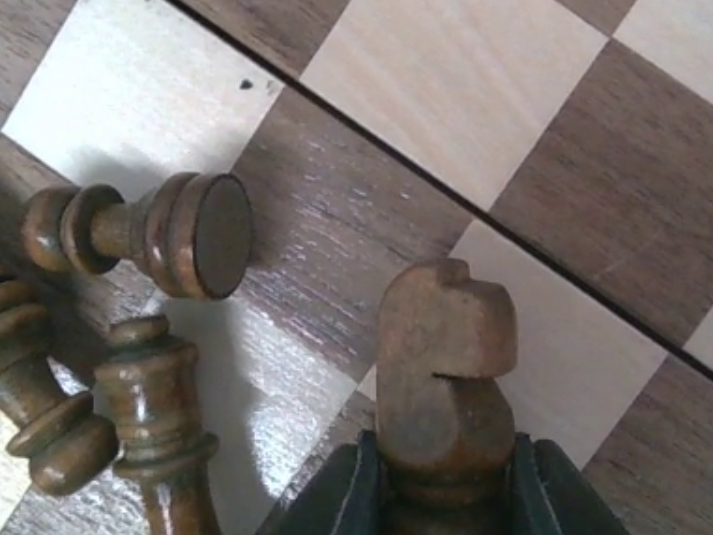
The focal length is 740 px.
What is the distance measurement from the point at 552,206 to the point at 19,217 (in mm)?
74

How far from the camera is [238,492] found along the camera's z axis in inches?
4.15

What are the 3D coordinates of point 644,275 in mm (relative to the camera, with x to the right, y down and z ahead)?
(37, 1, 92)

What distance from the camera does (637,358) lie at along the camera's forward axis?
93 mm

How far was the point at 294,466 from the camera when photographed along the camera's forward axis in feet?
0.34

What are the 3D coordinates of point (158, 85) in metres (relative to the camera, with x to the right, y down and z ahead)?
(-0.027, -0.025, 0.101)

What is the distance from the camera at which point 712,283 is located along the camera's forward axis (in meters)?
0.09

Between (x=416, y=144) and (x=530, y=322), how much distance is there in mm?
28

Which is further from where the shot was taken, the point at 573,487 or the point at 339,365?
the point at 339,365

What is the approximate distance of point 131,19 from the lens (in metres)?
0.10

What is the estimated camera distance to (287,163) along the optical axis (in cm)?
9.9

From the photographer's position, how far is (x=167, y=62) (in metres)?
0.10

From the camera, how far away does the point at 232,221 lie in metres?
0.09

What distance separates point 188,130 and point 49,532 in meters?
0.06

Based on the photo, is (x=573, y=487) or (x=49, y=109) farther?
(x=49, y=109)
